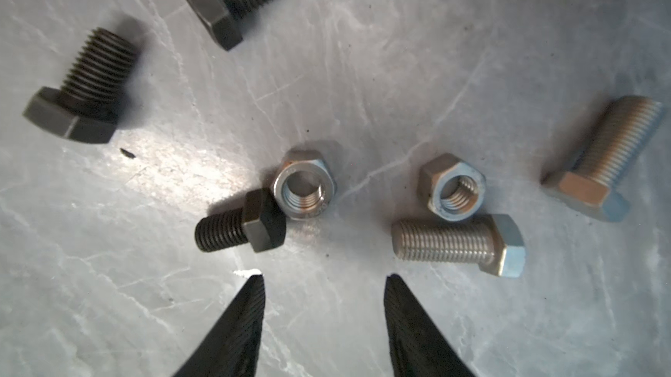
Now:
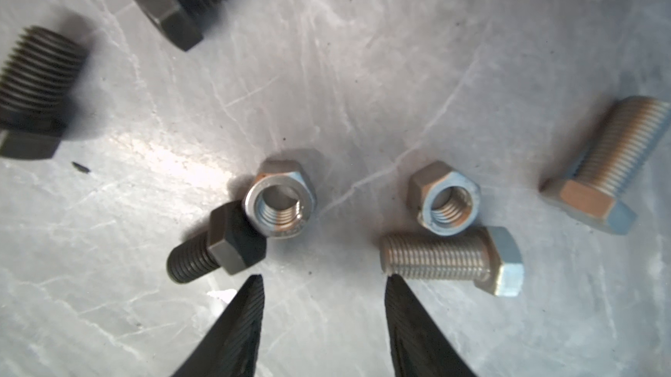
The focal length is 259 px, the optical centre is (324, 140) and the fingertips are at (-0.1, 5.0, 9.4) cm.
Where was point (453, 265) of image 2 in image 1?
[460, 248]
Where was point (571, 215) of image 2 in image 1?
[570, 206]
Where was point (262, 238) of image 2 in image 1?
[284, 222]
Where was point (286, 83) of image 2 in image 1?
[310, 80]
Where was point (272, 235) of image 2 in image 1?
[297, 218]
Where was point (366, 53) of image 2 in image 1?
[383, 54]
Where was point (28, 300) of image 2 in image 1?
[75, 273]
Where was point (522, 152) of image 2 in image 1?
[525, 147]
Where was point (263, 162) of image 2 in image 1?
[288, 151]
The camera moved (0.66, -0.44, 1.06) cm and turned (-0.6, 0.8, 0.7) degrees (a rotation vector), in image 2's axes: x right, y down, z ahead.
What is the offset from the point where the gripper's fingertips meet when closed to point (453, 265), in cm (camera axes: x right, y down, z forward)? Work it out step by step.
Same point in image 1: (460, 248)
Lens distortion: small
Without the rotation = (460, 248) rotated by (0.6, -0.8, -0.7) degrees = (456, 242)
Shift in y = 242 - 265 = -23 px
Pixels from centre = 242 - 140 = 102 px
Depth = (focal length × move down - pixels from centre × move ahead) / shift = (259 × (-0.44) - 102 × 1.06) / (-23) = (-113.96 - 108.12) / (-23) = -222.08 / (-23) = 9.7 cm
Right of the camera ≈ 4.8 cm
Down from the camera ≈ 4.4 cm
Offset = (right, down, depth) - fingertips = (4.8, 4.4, 9.7) - (-0.1, 5.0, 9.4) = (4.9, -0.6, 0.3) cm
If I closed now, would that point be between the fingertips? maybe
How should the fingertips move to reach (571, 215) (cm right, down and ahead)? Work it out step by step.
Same point in image 1: (570, 206)
Lens distortion: small
Without the rotation = (570, 206) rotated by (0.6, -0.8, -0.7) degrees = (563, 199)
Shift in y = 199 - 215 = -16 px
Pixels from centre = 199 - 140 = 59 px
Depth = (focal length × move down - pixels from centre × move ahead) / shift = (259 × (-0.44) - 59 × 1.06) / (-16) = (-113.96 - 62.54) / (-16) = -176.5 / (-16) = 11.0 cm
Right of the camera ≈ 10.5 cm
Down from the camera ≈ 3.0 cm
Offset = (right, down, depth) - fingertips = (10.5, 3.0, 11.0) - (-0.1, 5.0, 9.4) = (10.6, -2.0, 1.6) cm
If I closed now, would that point be between the fingertips? no
